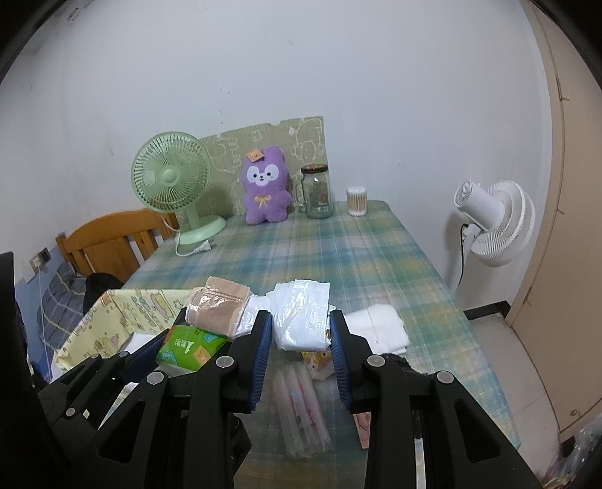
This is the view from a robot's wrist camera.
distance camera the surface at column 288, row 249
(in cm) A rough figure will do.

50 cm, roughly.

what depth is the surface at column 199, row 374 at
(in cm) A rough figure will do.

About 7 cm from the camera.

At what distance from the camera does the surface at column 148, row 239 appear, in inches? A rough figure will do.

That's 31 in.

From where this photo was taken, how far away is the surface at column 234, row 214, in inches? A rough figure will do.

Around 30 in.

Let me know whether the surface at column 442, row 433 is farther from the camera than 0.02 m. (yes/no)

Yes

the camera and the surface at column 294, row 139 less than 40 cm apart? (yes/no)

No

